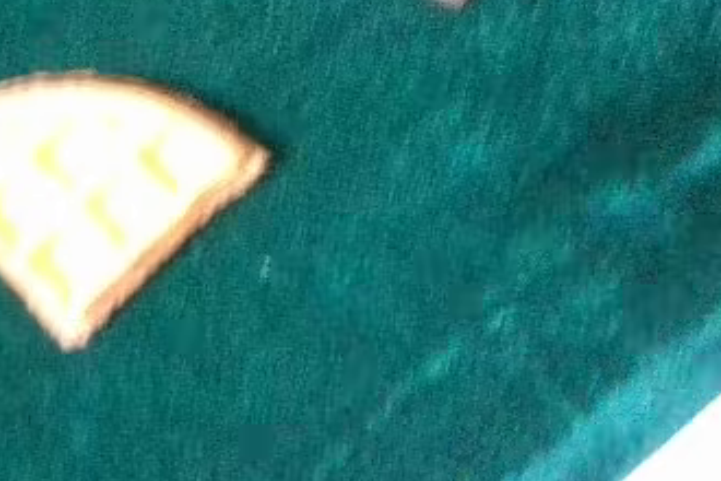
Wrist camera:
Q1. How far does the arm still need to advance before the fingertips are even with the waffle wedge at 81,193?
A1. roughly 26.1 centimeters

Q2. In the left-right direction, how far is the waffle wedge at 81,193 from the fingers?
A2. left by 3.3 centimeters

